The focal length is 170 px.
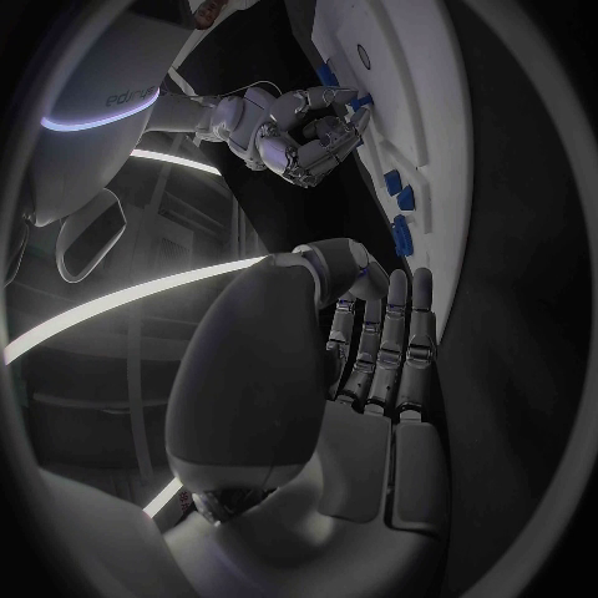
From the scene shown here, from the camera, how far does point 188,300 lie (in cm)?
186.0

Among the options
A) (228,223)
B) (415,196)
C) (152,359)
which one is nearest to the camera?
(415,196)

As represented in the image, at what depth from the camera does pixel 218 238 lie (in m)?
2.350

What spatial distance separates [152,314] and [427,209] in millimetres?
2202

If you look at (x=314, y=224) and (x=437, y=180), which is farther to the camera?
(x=314, y=224)

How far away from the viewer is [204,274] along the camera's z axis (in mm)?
1455

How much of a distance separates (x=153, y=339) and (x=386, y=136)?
1.909 meters

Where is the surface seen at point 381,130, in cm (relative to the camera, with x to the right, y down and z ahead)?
(9.5, -16.0, 14.6)

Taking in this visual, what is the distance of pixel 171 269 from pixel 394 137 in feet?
7.399

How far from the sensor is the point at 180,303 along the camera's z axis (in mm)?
1753

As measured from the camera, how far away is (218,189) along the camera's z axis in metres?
2.427

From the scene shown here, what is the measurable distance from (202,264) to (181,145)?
1737mm

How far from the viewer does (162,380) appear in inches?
53.13

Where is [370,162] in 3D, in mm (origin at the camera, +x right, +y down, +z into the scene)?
(129, -204, 257)

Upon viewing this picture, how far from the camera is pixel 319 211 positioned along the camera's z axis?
123.6 cm

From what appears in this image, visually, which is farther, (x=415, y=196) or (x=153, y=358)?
(x=153, y=358)

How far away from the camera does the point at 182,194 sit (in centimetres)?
188.1

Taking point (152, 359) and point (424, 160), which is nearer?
point (424, 160)

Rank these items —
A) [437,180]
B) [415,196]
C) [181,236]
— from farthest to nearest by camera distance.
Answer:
[181,236] → [415,196] → [437,180]

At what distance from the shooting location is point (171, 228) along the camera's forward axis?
1.700 m

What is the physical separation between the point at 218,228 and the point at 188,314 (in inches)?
46.38

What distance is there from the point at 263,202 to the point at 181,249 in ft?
4.242

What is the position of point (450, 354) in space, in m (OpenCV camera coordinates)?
(0.204, 0.059, 0.171)
